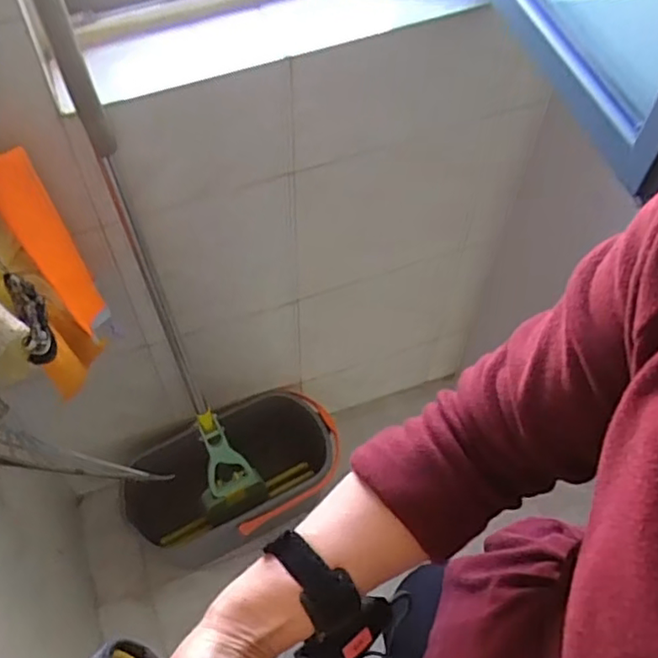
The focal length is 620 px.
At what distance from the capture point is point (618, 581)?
0.25 metres

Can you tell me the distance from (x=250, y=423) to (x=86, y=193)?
613mm

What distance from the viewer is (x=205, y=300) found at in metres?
1.05

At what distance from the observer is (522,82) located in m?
1.00

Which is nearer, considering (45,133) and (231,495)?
(45,133)

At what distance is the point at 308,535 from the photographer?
0.40 meters

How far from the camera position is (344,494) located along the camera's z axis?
403 mm

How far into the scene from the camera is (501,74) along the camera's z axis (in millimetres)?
963

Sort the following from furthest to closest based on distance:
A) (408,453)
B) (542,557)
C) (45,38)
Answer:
1. (45,38)
2. (542,557)
3. (408,453)

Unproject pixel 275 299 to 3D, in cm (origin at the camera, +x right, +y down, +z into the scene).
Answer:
(-10.0, -5.3, 114.8)

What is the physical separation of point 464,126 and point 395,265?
29.2cm

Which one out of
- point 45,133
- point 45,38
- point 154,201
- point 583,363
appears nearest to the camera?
point 583,363

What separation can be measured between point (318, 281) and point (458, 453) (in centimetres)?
80.6

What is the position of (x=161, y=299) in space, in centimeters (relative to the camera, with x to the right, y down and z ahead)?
(-27.2, -4.8, 99.0)

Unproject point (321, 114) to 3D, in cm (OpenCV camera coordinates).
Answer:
(-1.5, -29.2, 88.9)

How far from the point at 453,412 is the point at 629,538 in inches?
6.39

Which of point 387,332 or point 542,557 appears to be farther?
point 387,332

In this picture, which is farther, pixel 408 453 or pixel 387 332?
pixel 387 332

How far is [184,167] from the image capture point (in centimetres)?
86.4

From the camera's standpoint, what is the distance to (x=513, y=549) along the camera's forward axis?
48.3cm

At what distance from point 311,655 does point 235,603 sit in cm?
6.9

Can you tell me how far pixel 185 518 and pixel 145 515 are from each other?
0.281ft

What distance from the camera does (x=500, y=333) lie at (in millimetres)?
1576
